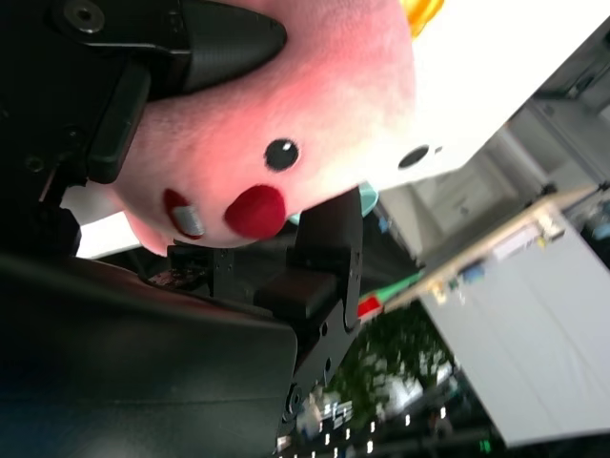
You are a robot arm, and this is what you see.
- Looking from the camera, how much further away is the spot at [574, 171] than the spot at [247, 276], in feet? Answer in a sentence.
- It's 4.3ft deeper.
- Give me the direct distance from the spot at [504, 263] to the spot at [437, 217]. Give it in feet. Tell me briefly.
- Around 1.7ft.
- What's the length of the vector from the spot at [570, 135] to the spot at [518, 375], in feet? Answer in a sentence.
- That's roughly 5.0ft.
